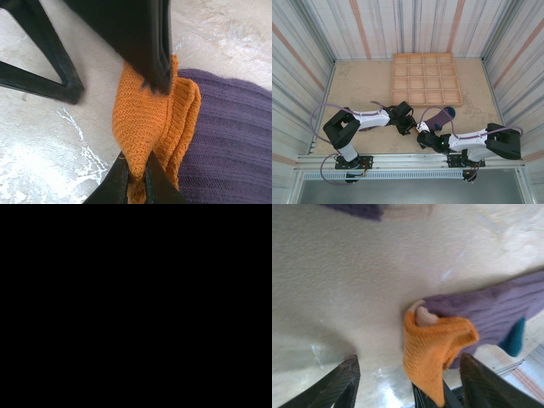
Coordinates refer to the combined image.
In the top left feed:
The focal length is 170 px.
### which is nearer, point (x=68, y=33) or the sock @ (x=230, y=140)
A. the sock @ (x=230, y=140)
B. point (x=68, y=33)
A.

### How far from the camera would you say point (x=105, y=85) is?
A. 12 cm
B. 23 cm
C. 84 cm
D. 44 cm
A.

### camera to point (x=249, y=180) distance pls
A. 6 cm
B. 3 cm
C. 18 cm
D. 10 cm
D.

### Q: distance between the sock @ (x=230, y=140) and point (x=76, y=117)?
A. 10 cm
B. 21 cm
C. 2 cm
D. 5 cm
A.

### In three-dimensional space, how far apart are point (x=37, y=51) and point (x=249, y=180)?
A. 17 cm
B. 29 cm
A.

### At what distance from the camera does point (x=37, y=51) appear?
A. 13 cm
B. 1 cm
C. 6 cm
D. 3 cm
A.

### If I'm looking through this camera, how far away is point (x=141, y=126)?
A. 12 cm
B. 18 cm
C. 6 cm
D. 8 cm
D.

